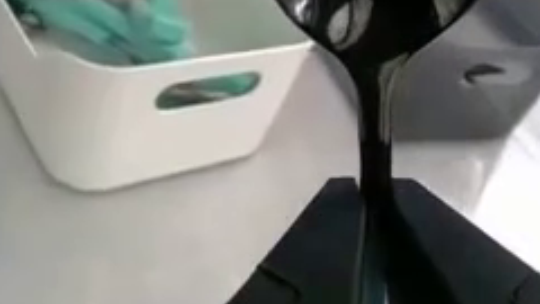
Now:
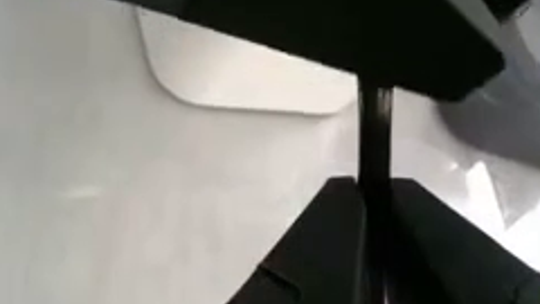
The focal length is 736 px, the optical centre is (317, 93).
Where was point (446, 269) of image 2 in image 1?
on the gripper
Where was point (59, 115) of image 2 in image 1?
out of view
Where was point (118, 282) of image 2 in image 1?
out of view
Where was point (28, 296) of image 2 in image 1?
out of view
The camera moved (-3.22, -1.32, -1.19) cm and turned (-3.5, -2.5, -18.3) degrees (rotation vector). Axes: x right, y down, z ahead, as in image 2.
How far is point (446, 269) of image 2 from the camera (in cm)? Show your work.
Match in image 1: it moves with the camera, so can't triangulate
Depth by eye ≈ 7.7 cm
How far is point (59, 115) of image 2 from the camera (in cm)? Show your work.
Match in image 1: out of view, so can't triangulate
Depth by eye ≈ 32.9 cm
